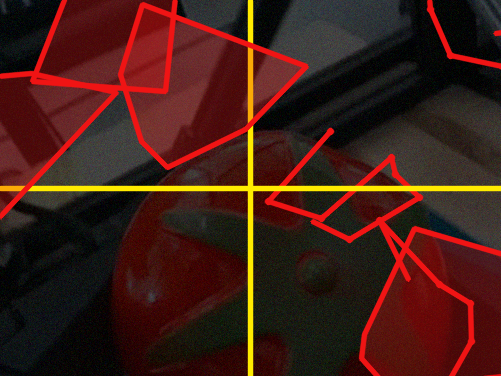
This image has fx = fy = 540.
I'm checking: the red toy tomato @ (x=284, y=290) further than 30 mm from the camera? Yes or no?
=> Yes.
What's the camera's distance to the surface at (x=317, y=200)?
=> 83 mm.
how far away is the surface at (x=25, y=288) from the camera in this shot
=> 362 mm.
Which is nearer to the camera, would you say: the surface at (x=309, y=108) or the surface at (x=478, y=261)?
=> The surface at (x=478, y=261).
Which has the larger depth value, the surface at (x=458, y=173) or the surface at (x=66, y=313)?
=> The surface at (x=458, y=173).
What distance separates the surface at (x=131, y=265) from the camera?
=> 83 mm.
